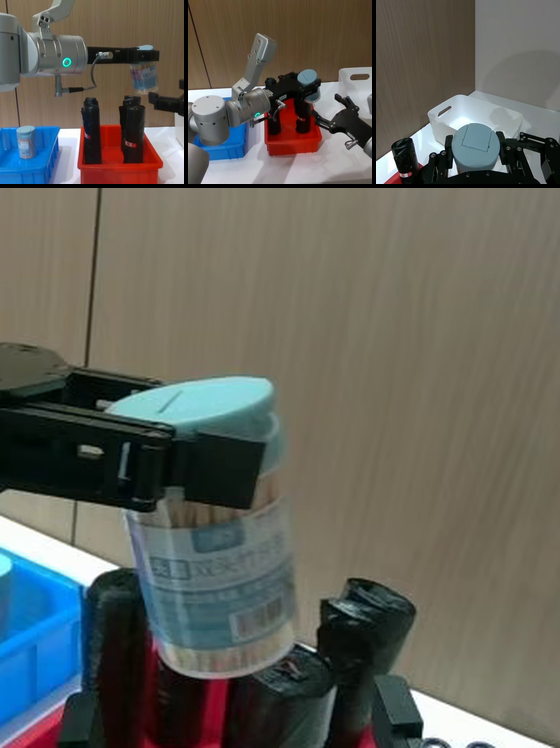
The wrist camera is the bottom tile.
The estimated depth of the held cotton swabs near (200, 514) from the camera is 17.3 cm.
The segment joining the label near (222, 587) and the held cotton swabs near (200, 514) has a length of 2.3 cm.
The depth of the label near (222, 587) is 18.2 cm.
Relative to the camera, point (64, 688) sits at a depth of 50.5 cm.
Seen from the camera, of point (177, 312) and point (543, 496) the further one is point (177, 312).
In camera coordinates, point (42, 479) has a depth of 14.5 cm.
